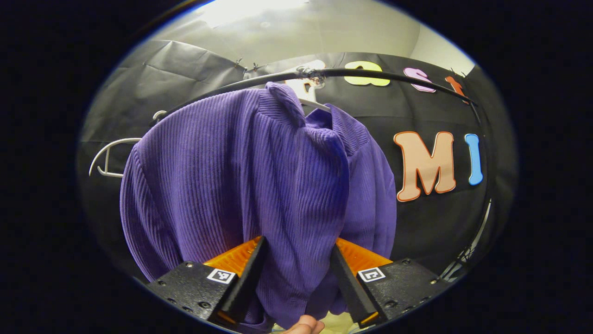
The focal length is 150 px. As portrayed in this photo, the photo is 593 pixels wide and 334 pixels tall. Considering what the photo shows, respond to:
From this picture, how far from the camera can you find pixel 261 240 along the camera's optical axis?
108 millimetres

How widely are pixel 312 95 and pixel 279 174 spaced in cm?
14.2

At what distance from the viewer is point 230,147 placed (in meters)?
0.103

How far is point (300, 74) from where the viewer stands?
0.176 meters

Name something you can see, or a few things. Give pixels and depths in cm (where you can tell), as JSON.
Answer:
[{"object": "empty white hanger", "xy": [116, 142]}, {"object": "black curved rail", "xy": [370, 74], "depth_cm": 16.5}, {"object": "purple ribbed shirt", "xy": [259, 176]}]

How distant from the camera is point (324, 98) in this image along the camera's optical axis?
56.6 cm

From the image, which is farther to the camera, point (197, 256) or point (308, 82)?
point (308, 82)

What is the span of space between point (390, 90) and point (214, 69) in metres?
0.853

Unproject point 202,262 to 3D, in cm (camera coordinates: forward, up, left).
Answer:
(7.8, -8.5, 7.6)

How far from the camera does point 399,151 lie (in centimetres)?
43.5

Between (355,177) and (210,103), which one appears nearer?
(210,103)

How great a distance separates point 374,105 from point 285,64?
1.972 ft

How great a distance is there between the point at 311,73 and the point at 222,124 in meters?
0.163

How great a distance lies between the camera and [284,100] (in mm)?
107

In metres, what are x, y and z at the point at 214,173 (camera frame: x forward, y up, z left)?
(0.094, -0.003, 0.058)

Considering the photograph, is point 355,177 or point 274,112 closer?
point 274,112

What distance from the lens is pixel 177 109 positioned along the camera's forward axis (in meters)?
0.211

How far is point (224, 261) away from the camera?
0.244ft
